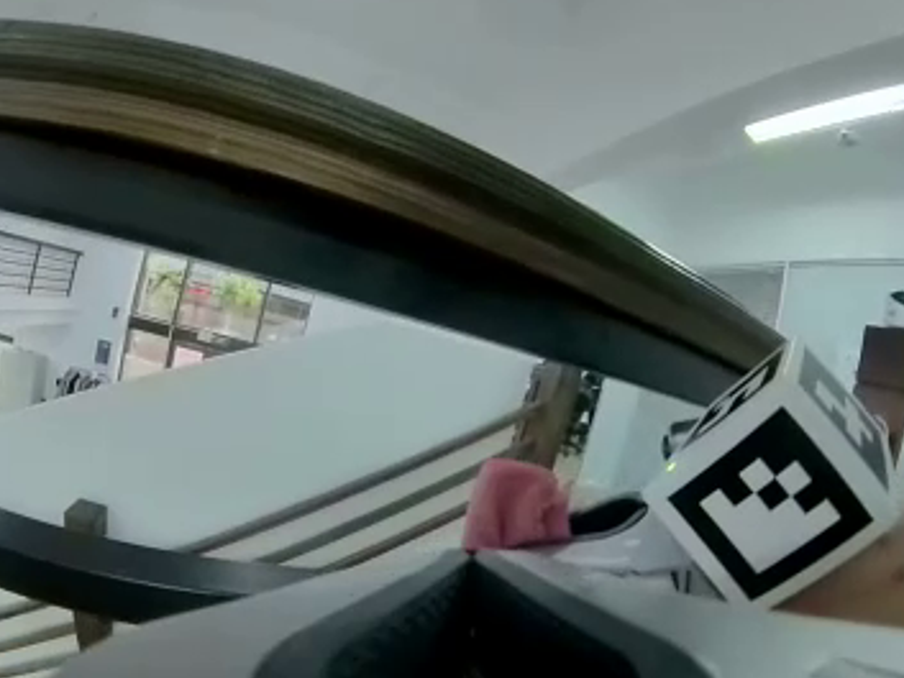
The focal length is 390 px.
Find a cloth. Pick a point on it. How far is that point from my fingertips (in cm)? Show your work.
Where the fingertips would meet: pixel (493, 549), depth ≈ 11.0 cm
Cloth: pixel (513, 507), depth ≈ 21.6 cm
Forward = object depth - fingertip depth = 21.6 - 11.0 = 10.6 cm
Right of the fingertips ≈ 1.9 cm
Down from the fingertips ≈ 2.6 cm
Distance = √(forward² + right² + down²) = √(10.6² + 1.9² + 2.6²) = 11.1 cm
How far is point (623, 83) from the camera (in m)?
1.53
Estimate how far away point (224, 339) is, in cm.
589.6
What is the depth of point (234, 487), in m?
1.34
